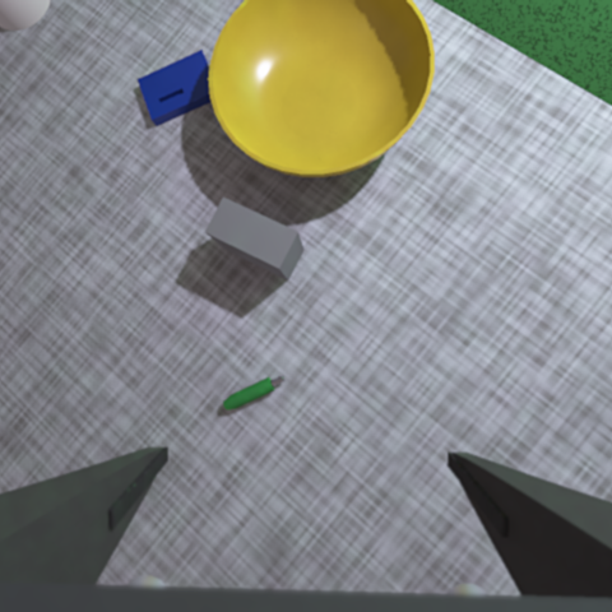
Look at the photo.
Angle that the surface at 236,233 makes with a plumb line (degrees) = 90
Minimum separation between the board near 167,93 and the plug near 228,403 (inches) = 10
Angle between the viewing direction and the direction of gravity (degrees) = 8
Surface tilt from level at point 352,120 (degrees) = 1
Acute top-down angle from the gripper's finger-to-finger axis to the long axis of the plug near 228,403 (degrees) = 26
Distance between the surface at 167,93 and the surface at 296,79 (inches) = 5
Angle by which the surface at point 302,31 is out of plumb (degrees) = 53
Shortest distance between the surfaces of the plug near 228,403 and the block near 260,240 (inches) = 3
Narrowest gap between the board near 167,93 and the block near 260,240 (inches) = 4
